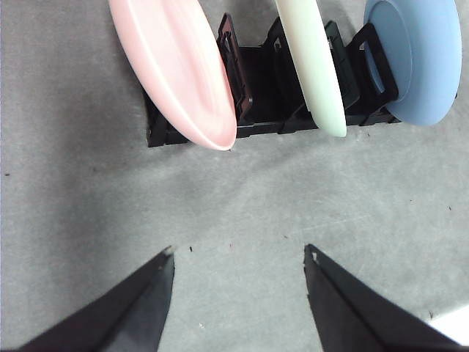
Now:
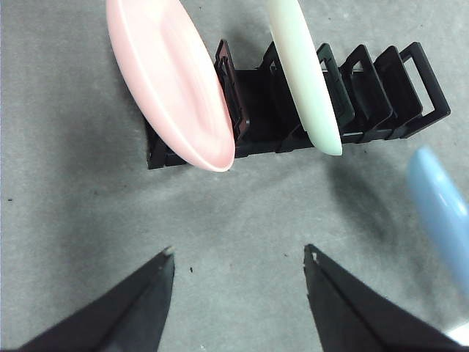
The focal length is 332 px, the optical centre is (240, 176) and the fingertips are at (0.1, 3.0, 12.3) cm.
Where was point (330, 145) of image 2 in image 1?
[334, 126]
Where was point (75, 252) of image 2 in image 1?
[73, 229]
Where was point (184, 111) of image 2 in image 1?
[185, 87]
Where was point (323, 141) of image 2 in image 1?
[327, 122]
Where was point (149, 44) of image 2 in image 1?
[149, 15]
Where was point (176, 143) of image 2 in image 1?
[178, 118]
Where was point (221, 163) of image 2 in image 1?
[223, 142]
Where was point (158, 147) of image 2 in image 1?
[158, 125]
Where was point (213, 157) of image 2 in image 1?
[215, 135]
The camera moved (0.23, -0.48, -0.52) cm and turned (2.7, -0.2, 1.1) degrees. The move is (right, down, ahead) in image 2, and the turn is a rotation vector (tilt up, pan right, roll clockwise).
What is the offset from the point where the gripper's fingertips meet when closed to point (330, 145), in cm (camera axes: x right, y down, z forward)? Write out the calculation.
Same point in image 1: (334, 126)
Lens distortion: small
With the camera's turn undone = (334, 126) rotated by (-2.7, 0.2, -1.1) degrees = (334, 140)
Parallax in y = 140 - 145 = -5 px, too small to triangulate
Depth: about 33.4 cm
Right of the camera = (x - centre x) * depth / focal length = (330 - 240) * 33.4 / 332 = 9.1 cm
Down from the camera = (y - centre y) * depth / focal length = (145 - 176) * 33.4 / 332 = -3.1 cm
Offset = (right, down, depth) - fingertips = (9.1, -3.1, 33.4) - (0.1, 3.0, 12.3) = (9.0, -6.1, 21.1) cm
Would closing now pinch that exact spot? no
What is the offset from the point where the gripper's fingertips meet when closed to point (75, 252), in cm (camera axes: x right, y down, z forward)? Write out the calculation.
Same point in image 1: (73, 229)
Lens distortion: small
With the camera's turn undone = (73, 229) rotated by (-2.7, 0.2, -1.1) degrees = (74, 248)
Parallax in y = 248 - 252 = -4 px, too small to triangulate
Depth: about 31.1 cm
Right of the camera: about -15.3 cm
Down from the camera: about 7.1 cm
Offset = (right, down, depth) - fingertips = (-15.3, 7.1, 31.1) - (0.1, 3.0, 12.3) = (-15.4, 4.1, 18.8) cm
Would closing now pinch that exact spot? no
